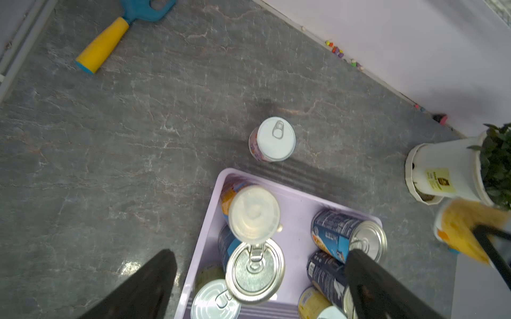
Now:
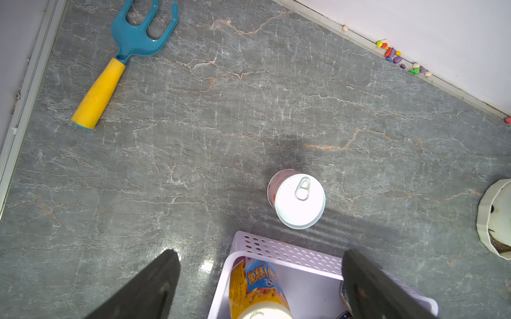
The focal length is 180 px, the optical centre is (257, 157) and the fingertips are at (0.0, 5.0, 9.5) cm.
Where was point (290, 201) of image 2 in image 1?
[269, 138]
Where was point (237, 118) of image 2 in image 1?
[223, 81]
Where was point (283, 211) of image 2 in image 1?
[263, 146]
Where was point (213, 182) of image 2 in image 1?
[202, 131]
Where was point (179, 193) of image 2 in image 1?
[171, 139]
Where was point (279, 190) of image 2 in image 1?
[260, 130]
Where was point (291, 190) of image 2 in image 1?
[269, 129]
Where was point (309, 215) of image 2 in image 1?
[283, 151]
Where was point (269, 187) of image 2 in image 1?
[250, 138]
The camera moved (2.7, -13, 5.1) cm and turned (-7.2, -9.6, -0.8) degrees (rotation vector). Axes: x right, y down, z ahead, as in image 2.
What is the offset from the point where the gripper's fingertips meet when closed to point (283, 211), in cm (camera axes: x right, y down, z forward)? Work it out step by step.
Match in image 1: (263, 146)
Lens distortion: small
Corrected for the turn = (263, 146) rotated by (7.2, 9.6, 0.8) degrees = (294, 123)
Shift in y = 123 − 211 = -88 px
Pixels from centre = 123 − 157 = -34 px
Depth = (focal length × move down − pixels from centre × move ahead) / shift = (180 × (-13) − (-34) × 5.1) / (-88) = (-2340 − (-173.4)) / (-88) = -2166.6 / (-88) = 24.6 cm
Right of the camera ≈ 3.6 cm
Down from the camera ≈ 7.0 cm
From the fingertips = (right, down, depth) − fingertips = (3.6, 7.0, 24.6) − (0.0, 5.0, 9.5) = (3.6, 2.0, 15.1) cm
Between the fingers? no
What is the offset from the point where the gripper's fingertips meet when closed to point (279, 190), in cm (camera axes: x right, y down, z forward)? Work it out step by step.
Match in image 1: (260, 130)
Lens distortion: small
Corrected for the turn = (260, 130) rotated by (7.2, 9.6, 0.8) degrees = (292, 106)
Shift in y = 106 − 190 = -84 px
Pixels from centre = 106 − 157 = -51 px
Depth = (focal length × move down − pixels from centre × move ahead) / shift = (180 × (-13) − (-51) × 5.1) / (-84) = (-2340 − (-260.1)) / (-84) = -2079.9 / (-84) = 24.8 cm
Right of the camera ≈ 3.0 cm
Down from the camera ≈ 4.3 cm
From the fingertips = (right, down, depth) − fingertips = (3.0, 4.3, 24.8) − (0.0, 5.0, 9.5) = (3.0, -0.7, 15.3) cm
Between the fingers? no
